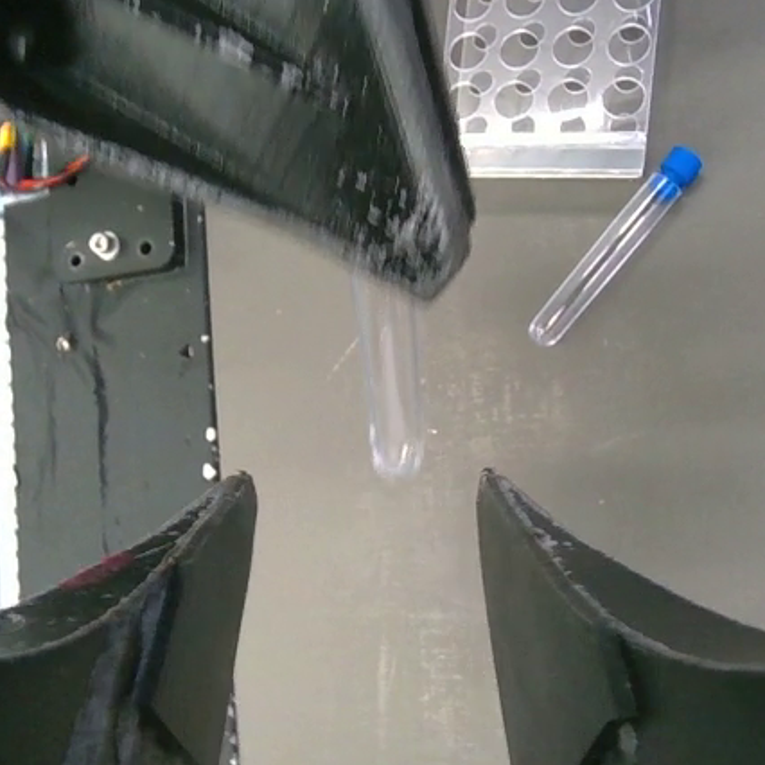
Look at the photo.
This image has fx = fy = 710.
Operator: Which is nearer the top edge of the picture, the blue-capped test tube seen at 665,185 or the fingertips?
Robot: the blue-capped test tube seen at 665,185
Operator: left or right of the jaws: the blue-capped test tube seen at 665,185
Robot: right
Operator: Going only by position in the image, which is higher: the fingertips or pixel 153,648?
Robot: the fingertips
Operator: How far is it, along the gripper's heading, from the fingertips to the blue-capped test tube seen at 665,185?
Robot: approx. 14.5 cm
